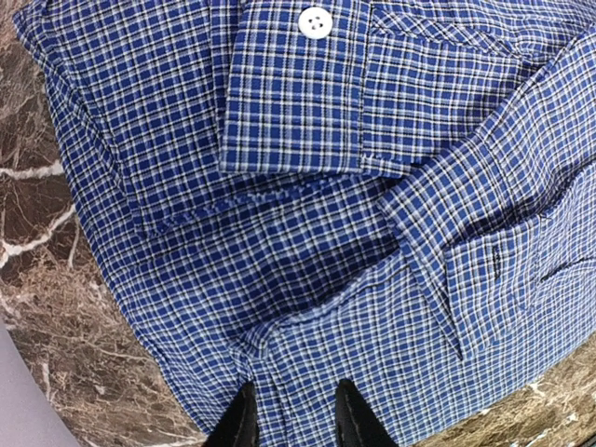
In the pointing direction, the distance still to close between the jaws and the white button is 6 centimeters.
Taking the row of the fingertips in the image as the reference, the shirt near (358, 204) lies above it.
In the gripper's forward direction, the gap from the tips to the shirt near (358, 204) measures 6 centimeters.
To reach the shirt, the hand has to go right.
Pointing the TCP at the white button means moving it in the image up.
